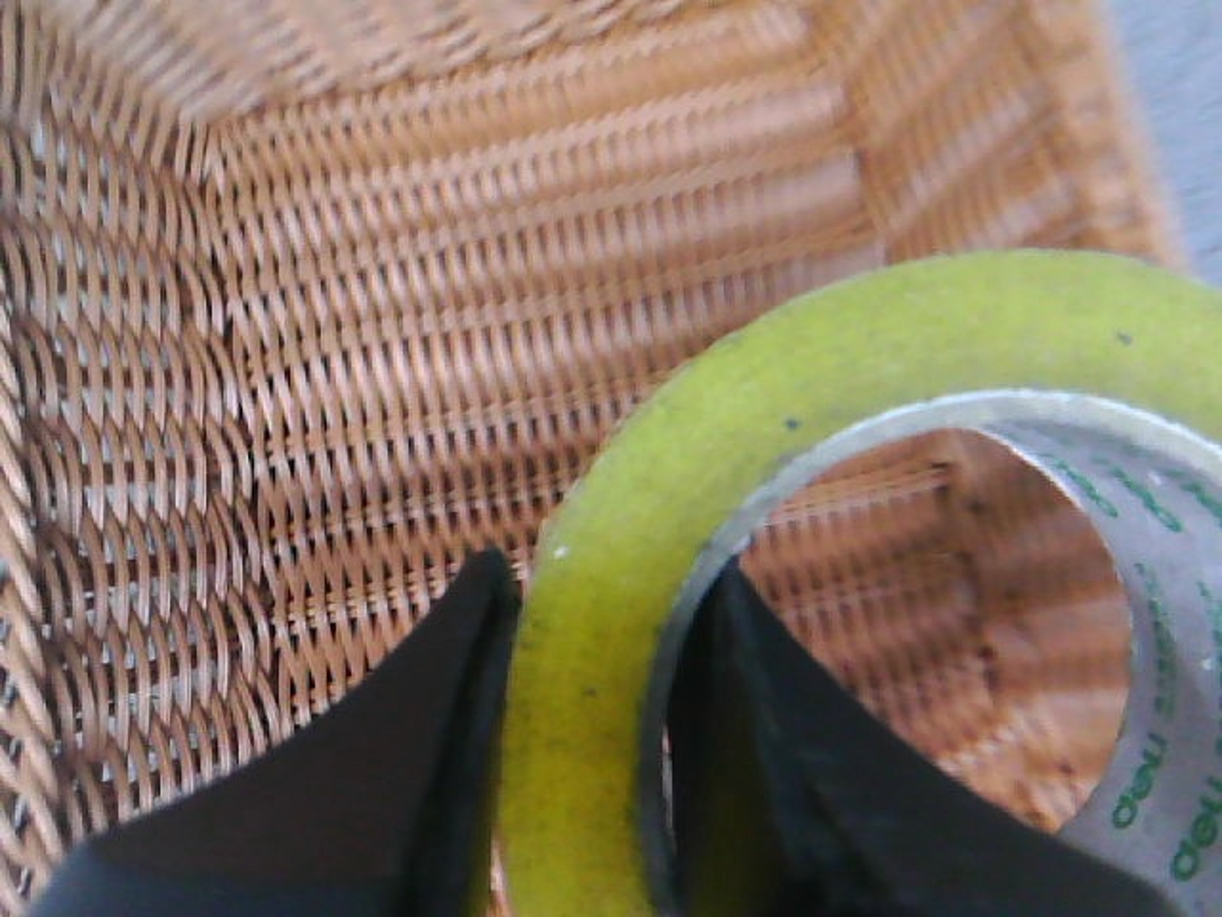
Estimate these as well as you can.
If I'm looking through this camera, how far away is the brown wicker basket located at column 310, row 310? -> About 24.8 centimetres
